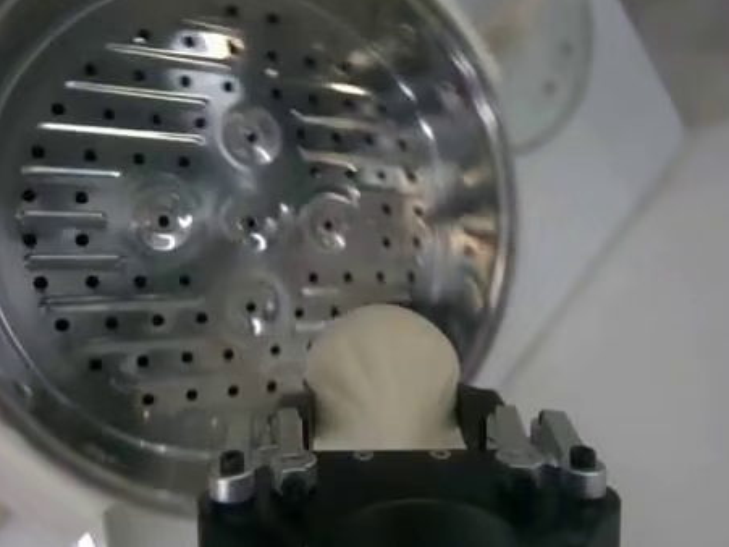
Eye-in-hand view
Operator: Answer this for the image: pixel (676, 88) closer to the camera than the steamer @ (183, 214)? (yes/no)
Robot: No
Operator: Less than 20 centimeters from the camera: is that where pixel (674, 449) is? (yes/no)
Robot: No
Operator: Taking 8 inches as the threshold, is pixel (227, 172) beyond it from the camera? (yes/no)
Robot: Yes
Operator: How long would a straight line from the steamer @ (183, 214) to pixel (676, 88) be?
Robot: Around 86.3 centimeters
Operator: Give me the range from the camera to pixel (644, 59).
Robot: Around 67.0 centimeters
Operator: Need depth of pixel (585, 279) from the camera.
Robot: Around 64.1 centimeters
